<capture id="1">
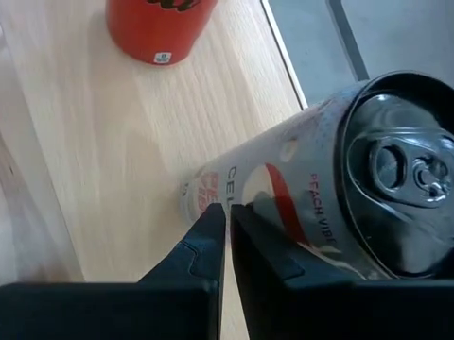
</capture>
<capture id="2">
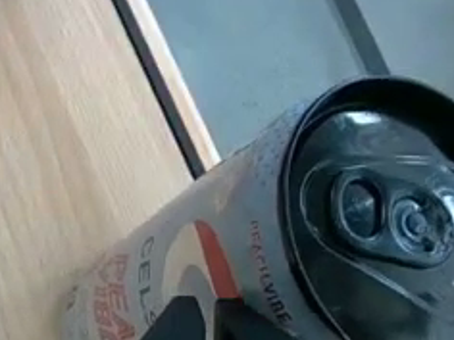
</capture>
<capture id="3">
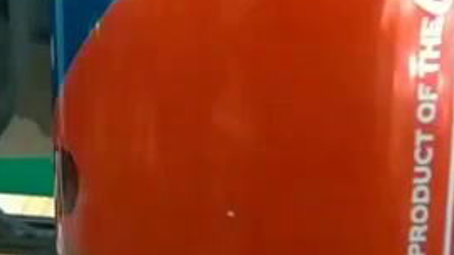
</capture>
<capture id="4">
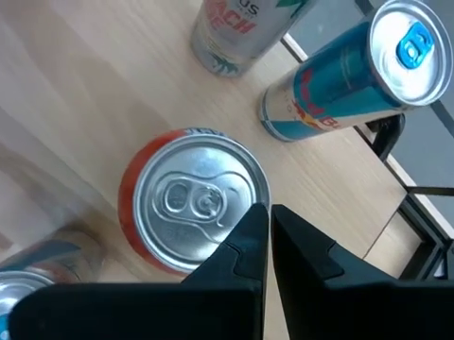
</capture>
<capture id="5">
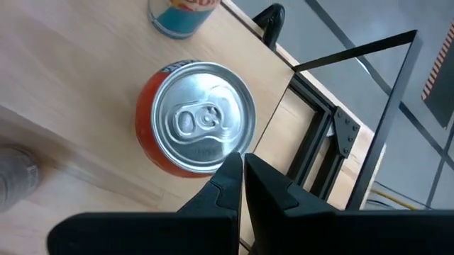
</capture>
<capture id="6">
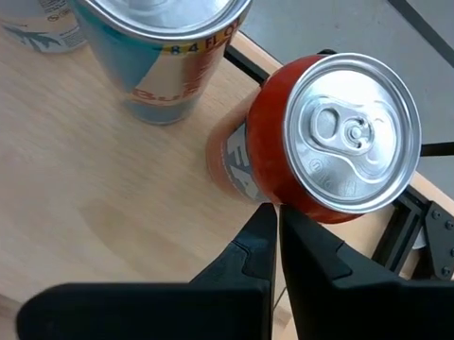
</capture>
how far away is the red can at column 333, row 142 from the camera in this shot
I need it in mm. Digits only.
96
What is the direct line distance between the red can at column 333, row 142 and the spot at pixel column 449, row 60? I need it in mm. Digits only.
1737
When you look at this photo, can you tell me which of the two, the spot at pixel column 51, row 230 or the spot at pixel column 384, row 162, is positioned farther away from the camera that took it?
spot at pixel column 51, row 230
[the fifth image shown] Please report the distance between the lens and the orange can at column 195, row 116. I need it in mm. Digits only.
124
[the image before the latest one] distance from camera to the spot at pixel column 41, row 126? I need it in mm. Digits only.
184
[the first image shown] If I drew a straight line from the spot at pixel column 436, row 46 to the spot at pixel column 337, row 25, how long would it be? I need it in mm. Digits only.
660
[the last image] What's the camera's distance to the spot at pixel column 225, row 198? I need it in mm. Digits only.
214
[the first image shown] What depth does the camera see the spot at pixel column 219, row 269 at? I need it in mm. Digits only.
63
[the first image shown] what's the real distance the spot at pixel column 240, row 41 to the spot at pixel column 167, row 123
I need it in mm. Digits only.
95
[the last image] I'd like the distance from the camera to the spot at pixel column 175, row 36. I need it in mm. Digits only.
75
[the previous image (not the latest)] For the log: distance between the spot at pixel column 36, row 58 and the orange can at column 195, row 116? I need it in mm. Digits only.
155
